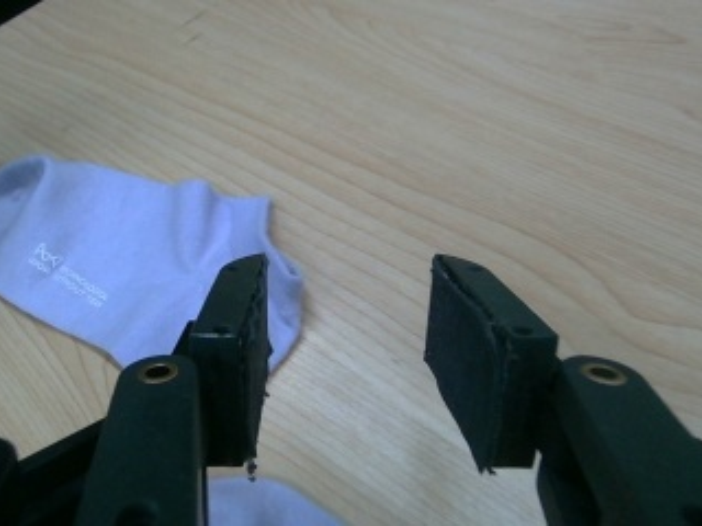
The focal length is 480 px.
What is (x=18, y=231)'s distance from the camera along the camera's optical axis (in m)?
0.20

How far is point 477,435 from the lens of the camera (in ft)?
0.27

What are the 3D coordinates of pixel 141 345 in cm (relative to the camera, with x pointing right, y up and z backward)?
(-7.5, -3.0, -16.5)

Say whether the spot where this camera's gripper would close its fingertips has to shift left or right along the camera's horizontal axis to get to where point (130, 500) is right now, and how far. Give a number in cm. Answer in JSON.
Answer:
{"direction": "left", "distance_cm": 2.1}

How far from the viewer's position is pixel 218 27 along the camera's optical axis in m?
0.30

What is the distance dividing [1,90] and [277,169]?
0.702 feet

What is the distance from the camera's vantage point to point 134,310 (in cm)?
17.5

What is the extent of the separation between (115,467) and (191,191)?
0.534 ft

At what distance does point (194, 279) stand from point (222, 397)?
0.384 feet

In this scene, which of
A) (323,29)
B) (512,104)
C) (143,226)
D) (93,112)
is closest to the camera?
(143,226)

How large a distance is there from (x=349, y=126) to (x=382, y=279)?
0.295ft

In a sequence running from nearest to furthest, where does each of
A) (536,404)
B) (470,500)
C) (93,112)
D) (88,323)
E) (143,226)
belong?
(536,404) → (470,500) → (88,323) → (143,226) → (93,112)

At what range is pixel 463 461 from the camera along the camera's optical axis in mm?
144

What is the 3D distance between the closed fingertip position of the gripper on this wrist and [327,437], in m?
0.06

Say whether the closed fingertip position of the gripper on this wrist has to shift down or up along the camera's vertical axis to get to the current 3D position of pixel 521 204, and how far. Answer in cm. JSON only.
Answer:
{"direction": "up", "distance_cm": 3.2}

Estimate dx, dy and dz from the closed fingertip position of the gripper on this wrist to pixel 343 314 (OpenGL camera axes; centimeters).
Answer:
(-0.2, -1.0, -6.3)

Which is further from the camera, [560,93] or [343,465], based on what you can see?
[560,93]

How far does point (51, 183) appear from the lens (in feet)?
0.70

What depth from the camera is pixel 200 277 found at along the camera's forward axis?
18.3 centimetres

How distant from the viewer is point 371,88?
248 millimetres

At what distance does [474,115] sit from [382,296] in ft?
0.35

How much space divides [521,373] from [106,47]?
33.6cm

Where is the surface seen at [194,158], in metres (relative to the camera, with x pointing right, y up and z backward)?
(-0.078, 0.052, -0.231)

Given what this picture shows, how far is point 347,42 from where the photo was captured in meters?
0.27

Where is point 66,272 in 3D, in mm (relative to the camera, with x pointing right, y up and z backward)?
(-121, -4, -192)

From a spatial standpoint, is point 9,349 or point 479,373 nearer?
point 479,373

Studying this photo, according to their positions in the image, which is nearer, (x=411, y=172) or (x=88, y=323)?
(x=88, y=323)
